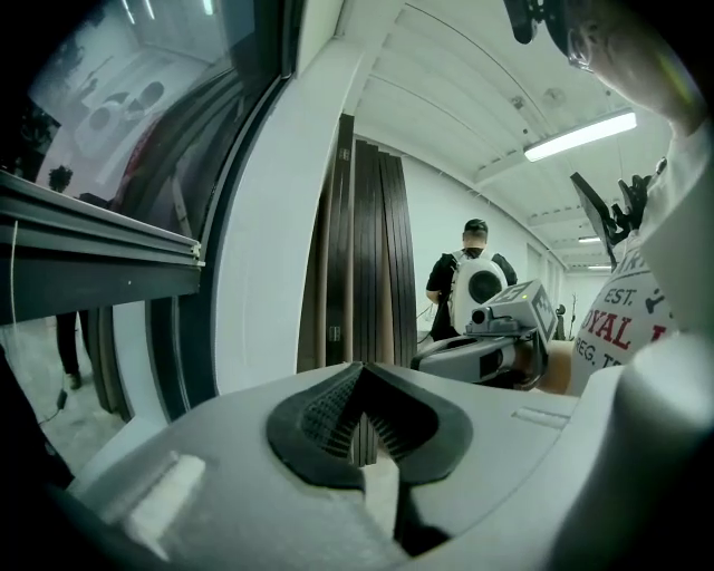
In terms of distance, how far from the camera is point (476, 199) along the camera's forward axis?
2153 mm

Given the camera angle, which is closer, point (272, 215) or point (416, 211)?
point (272, 215)

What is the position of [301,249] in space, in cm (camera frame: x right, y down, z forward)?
(-16.3, -9.8, 45.0)

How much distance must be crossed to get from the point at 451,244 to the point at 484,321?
2149 millimetres

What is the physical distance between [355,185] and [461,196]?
2.211m

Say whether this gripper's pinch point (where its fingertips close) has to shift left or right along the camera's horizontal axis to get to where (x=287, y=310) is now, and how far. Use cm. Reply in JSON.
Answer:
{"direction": "left", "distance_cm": 21.1}

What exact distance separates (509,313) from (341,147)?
0.699 metres

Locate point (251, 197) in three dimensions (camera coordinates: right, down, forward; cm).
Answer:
(-31.1, -24.8, 40.1)

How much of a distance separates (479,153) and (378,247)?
2.201 meters

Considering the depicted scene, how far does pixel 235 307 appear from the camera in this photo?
399mm

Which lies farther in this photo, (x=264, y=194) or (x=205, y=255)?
(x=264, y=194)

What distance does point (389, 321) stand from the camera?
707 millimetres

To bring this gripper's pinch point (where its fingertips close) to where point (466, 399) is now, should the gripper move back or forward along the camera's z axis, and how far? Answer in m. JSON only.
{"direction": "back", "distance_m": 0.057}

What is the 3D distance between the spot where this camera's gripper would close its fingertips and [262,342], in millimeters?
439

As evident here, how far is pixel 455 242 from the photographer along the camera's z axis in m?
2.006

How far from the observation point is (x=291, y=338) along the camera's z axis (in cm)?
44.9

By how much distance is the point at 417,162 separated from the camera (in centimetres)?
184.6

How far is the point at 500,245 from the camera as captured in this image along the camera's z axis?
2310 millimetres

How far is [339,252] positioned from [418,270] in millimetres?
1499

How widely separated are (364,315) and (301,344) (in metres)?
0.267

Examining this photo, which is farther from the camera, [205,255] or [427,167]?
[427,167]

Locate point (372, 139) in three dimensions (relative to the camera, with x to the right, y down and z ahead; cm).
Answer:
(13.8, -165.8, 157.0)

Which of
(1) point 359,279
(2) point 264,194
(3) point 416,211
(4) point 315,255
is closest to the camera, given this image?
(2) point 264,194

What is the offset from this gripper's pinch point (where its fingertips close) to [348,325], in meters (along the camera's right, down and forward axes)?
(-0.046, 0.084, 0.442)

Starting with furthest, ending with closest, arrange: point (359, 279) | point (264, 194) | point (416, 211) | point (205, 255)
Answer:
point (416, 211)
point (359, 279)
point (264, 194)
point (205, 255)

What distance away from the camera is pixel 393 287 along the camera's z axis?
0.709m

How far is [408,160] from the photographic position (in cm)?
180.7
